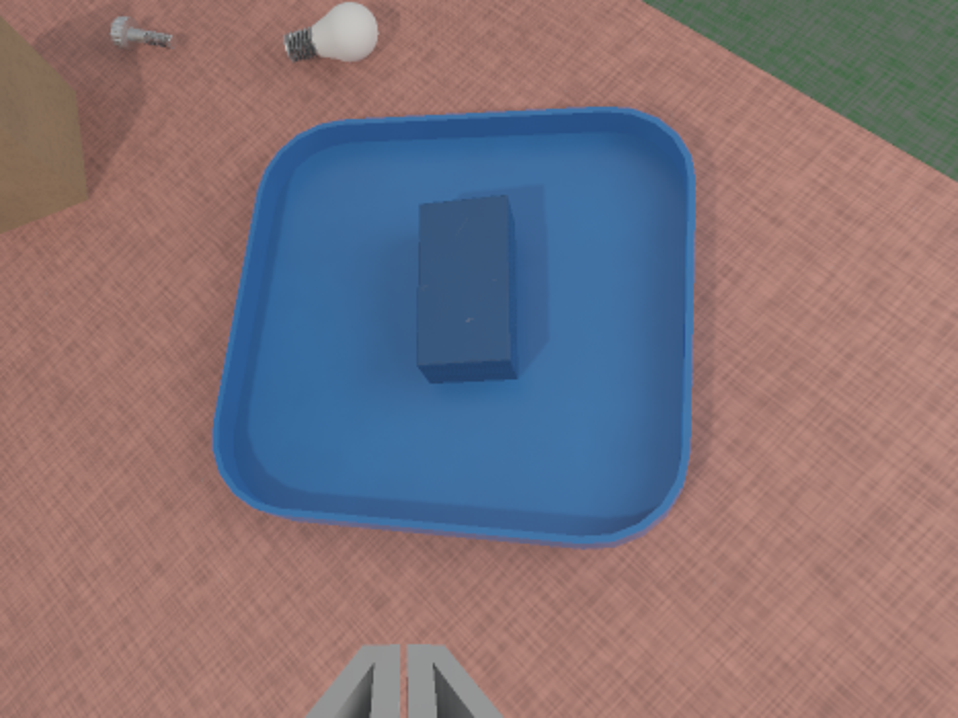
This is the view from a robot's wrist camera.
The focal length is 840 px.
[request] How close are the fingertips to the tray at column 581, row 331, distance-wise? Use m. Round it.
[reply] 0.30 m
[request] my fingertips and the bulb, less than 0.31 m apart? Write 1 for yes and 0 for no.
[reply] 0
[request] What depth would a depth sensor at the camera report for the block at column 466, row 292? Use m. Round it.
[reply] 0.38 m
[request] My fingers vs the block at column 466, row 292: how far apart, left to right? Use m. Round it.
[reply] 0.03 m to the right
